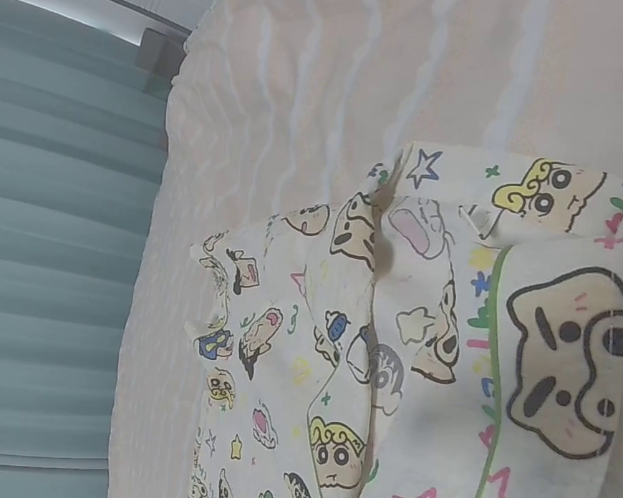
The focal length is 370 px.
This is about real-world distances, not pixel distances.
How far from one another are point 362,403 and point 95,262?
1572 mm

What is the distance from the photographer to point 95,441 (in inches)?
57.37

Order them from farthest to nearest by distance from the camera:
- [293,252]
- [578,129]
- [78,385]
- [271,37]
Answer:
[78,385]
[271,37]
[293,252]
[578,129]

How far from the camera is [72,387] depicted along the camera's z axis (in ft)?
4.671

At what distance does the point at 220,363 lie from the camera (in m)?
0.349

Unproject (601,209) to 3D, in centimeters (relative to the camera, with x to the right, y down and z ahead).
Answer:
(10.7, -2.0, 11.4)

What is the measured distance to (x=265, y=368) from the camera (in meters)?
0.280

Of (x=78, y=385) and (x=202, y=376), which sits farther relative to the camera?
(x=78, y=385)

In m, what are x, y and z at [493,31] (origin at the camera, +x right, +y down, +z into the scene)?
(0.101, -0.139, 0.200)

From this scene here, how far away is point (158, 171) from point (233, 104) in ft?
4.116

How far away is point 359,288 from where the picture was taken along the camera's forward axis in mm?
209

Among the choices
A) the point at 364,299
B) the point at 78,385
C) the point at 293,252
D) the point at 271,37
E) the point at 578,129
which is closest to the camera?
the point at 578,129

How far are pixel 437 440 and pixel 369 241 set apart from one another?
0.394 ft

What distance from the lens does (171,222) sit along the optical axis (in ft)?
2.940

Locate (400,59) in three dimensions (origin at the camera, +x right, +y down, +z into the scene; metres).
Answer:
(0.059, -0.143, 0.265)

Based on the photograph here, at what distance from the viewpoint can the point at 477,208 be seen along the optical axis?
0.532 ft

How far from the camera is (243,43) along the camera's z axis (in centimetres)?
43.6

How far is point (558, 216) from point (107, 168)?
1683 mm

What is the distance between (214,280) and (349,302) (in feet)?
0.824

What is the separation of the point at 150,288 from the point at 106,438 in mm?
1025

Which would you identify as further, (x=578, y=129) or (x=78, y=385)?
(x=78, y=385)

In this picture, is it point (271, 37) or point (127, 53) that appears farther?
point (127, 53)

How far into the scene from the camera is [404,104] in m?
0.247
